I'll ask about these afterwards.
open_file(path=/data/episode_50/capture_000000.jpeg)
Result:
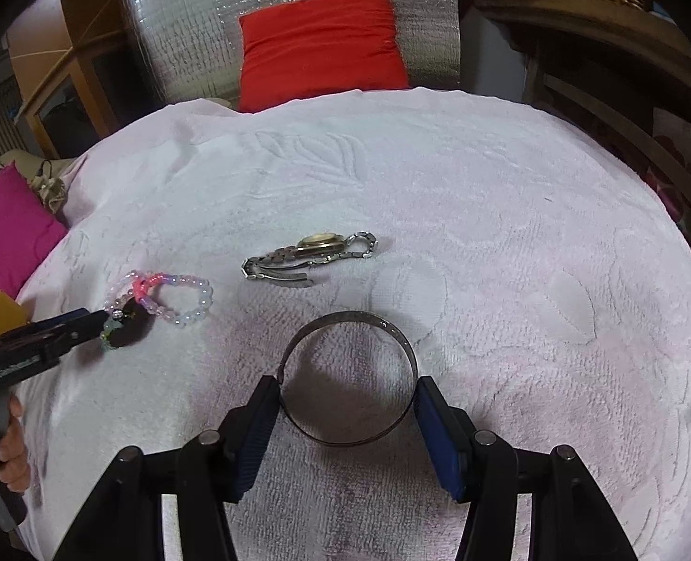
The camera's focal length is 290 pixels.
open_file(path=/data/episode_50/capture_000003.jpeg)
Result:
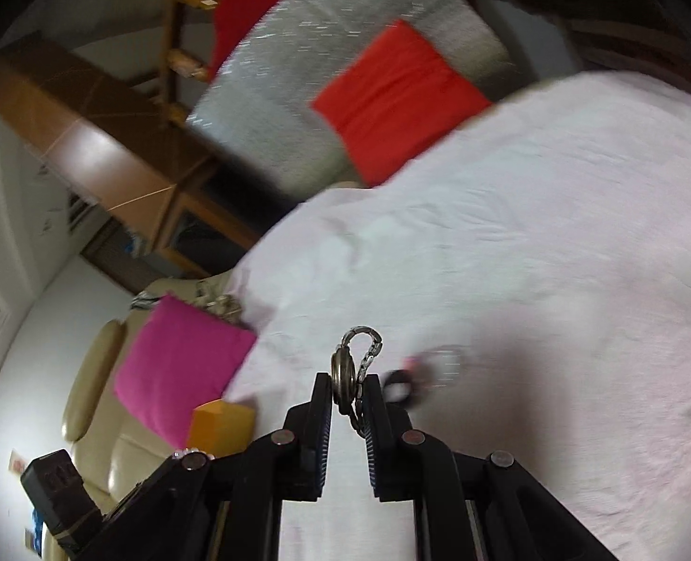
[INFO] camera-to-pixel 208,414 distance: 533 millimetres
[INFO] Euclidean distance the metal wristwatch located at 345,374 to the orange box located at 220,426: 380 millimetres
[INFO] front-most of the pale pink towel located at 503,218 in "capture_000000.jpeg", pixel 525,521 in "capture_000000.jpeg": Pixel 525,521 in "capture_000000.jpeg"
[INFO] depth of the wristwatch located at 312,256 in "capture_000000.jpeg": 167 millimetres
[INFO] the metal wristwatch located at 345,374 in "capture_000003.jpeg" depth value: 109 millimetres
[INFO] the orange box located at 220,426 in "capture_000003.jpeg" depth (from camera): 377 millimetres
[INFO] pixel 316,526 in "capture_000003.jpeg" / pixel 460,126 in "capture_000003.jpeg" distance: 776 millimetres
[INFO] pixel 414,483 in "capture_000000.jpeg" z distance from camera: 93 millimetres
